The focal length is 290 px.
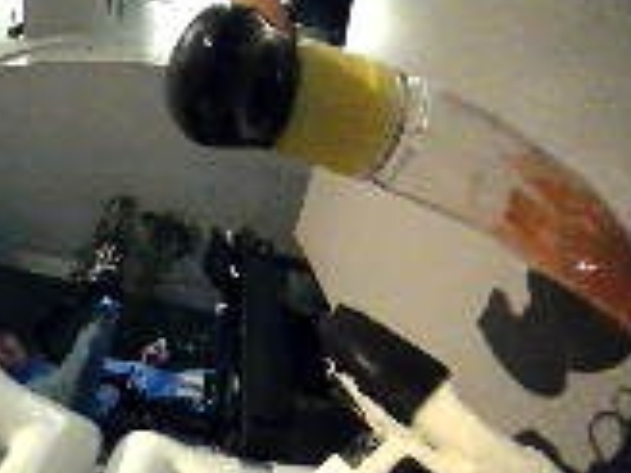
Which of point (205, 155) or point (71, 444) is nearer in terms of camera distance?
point (71, 444)

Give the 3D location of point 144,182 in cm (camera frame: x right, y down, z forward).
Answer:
(-114.0, -41.4, 178.8)

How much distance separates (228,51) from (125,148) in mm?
2067

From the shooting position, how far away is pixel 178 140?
67.04 inches

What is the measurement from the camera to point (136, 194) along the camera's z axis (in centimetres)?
181.8

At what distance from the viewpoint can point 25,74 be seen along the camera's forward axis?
119.5cm

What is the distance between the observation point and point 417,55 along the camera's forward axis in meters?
0.420

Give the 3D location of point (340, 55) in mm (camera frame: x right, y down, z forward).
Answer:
(9, -47, 73)

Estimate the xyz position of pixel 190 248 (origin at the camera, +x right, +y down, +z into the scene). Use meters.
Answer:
(-0.939, 0.072, 2.102)

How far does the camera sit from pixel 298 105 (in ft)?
0.232

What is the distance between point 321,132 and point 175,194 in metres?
2.055

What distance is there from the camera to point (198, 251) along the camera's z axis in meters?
2.133

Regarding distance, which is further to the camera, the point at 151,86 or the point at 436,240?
the point at 151,86

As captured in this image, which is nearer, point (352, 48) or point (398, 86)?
point (398, 86)

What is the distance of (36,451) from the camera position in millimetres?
145

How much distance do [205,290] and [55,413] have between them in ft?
7.263

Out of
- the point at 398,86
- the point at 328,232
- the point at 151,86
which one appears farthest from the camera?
the point at 151,86

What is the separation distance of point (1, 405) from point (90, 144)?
6.571ft

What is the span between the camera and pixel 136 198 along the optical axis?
1.835 m

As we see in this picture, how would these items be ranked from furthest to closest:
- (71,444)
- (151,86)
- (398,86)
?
(151,86) → (71,444) → (398,86)

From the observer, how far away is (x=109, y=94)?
4.758 feet

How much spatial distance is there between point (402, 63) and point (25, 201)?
2.729 meters

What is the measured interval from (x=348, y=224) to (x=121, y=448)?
1.610 feet
